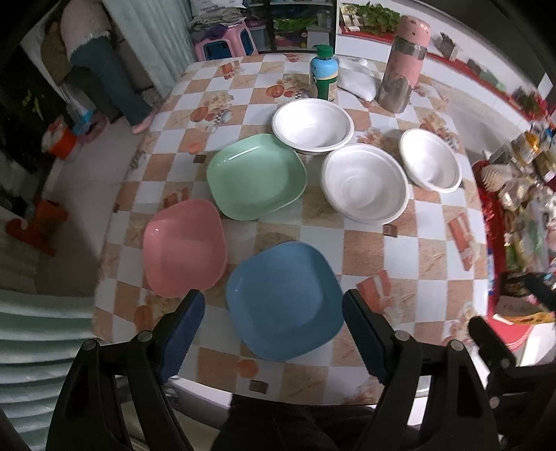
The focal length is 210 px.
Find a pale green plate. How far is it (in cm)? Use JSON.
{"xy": [253, 177], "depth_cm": 35.6}
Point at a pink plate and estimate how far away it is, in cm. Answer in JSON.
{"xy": [184, 245], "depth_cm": 33.7}
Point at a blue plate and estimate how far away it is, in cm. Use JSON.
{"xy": [284, 293], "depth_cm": 29.2}
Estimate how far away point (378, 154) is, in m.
0.30
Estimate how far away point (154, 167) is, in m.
0.39
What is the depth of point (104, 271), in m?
0.34
